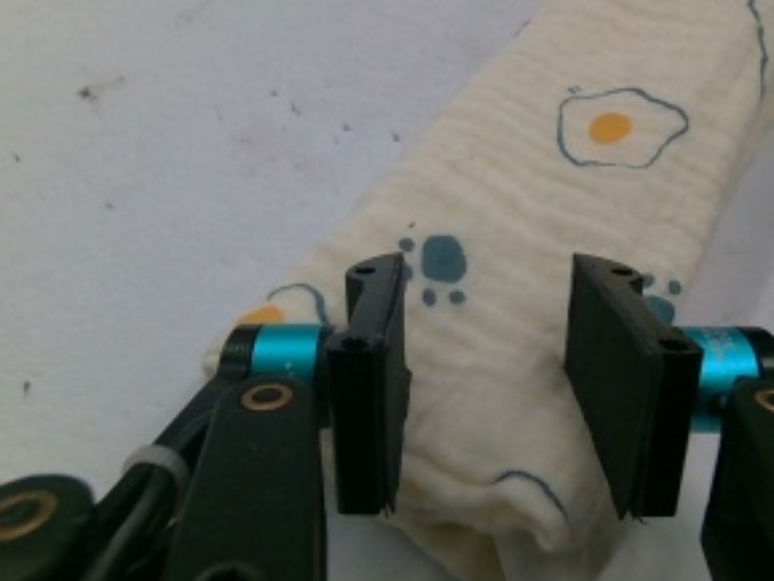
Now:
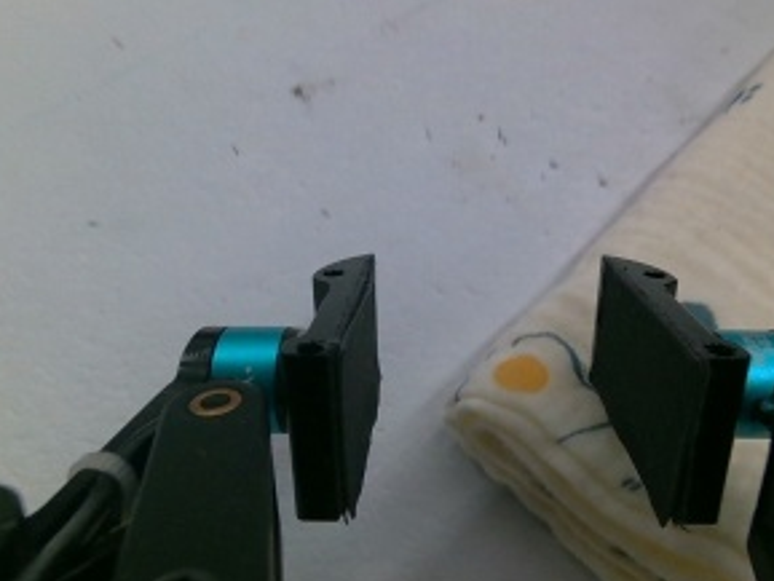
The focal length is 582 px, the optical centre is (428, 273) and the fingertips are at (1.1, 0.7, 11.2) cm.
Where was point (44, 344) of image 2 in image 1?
out of view
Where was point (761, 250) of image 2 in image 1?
[514, 175]
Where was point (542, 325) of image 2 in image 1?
[297, 277]
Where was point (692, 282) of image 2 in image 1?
[443, 214]
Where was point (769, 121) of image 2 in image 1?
[530, 51]
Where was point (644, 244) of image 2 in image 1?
[398, 184]
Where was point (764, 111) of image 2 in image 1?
[526, 42]
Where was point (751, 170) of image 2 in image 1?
[508, 98]
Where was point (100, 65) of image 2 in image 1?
out of view
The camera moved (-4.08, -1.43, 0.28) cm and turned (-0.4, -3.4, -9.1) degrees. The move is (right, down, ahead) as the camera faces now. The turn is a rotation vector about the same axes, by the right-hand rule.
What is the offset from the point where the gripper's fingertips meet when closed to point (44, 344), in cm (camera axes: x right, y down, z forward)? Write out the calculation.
Same point in image 1: out of view, so can't triangulate
Depth ≈ 11.9 cm
Right of the camera = (x − centre x) × depth ÷ focal length = (44 − 428) × 11.9 ÷ 582 = -7.9 cm
Down from the camera = (y − centre y) × depth ÷ focal length = (344 − 273) × 11.9 ÷ 582 = 1.5 cm
From the fingertips = (right, down, depth) − fingertips = (-7.9, 1.5, 11.9) − (1.1, 0.7, 11.2) = (-9.0, 0.8, 0.7) cm
Would the fingertips close on that exact spot? no
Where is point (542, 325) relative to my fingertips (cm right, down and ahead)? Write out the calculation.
Same point in image 1: (297, 277)
Lens distortion: small
Corrected for the turn = (297, 277) rotated by (0.4, 3.4, 9.1) degrees = (334, 255)
Disparity in x = 334 − 542 = -208 px
Pixels from centre = 334 − 428 = -94 px
Depth = (focal length × move right − pixels from centre × move ahead) ÷ disparity = (582 × (-4.08) − (-94) × 0.28) ÷ (-208) = (-2374.56 − (-26.32)) ÷ (-208) = -2348.24 ÷ (-208) = 11.3 cm
Right of the camera = (x − centre x) × depth ÷ focal length = (542 − 428) × 11.3 ÷ 582 = 2.2 cm
Down from the camera = (y − centre y) × depth ÷ focal length = (325 − 273) × 11.3 ÷ 582 = 1.0 cm
From the fingertips = (right, down, depth) − fingertips = (2.2, 1.0, 11.3) − (1.1, 0.7, 11.2) = (1.1, 0.3, 0.1) cm
Would the fingertips close on that exact spot? yes
